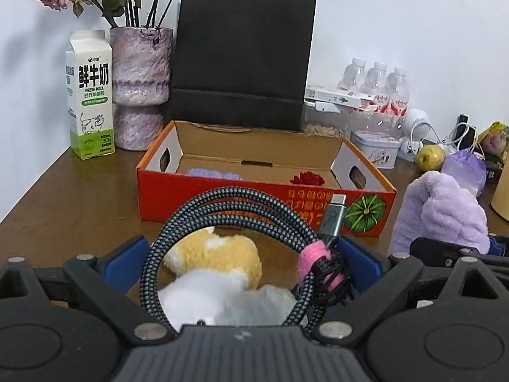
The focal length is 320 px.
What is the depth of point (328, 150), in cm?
58.5
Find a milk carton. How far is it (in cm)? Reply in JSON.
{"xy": [89, 52], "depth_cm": 47.3}
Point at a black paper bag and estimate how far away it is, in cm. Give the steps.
Position in the image: (239, 64)
Opposite edges: (174, 51), (307, 66)
Apparent size = √((307 − 174)² + (66 − 51)²) = 134 px
True size ≈ 24.9 cm
Distance from the camera = focal length × true size / apparent size = 320 × 24.9 / 134 = 59.5 cm
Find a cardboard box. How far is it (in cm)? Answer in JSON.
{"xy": [267, 159], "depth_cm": 59.1}
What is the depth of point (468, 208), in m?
0.17
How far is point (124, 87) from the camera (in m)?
0.53
